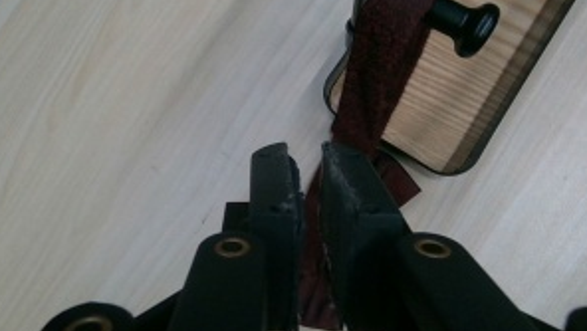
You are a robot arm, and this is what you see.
Prompt: If I drew a straight line from point (522, 215) to point (143, 68), how long would it be?
[a] 0.277m
[b] 0.153m
Response: a

Prompt: If I drew a straight line from point (316, 314) to point (433, 108), how long would it be?
[a] 0.284m
[b] 0.078m
[c] 0.541m
[d] 0.149m
Response: d

Prompt: If I drew a straight line from point (133, 94) to point (580, 88), how long would it be?
[a] 0.144m
[b] 0.630m
[c] 0.069m
[d] 0.301m
Response: d

Prompt: Could you estimate how far point (506, 151) is from the camera?
[a] 0.590m
[b] 0.278m
Response: b

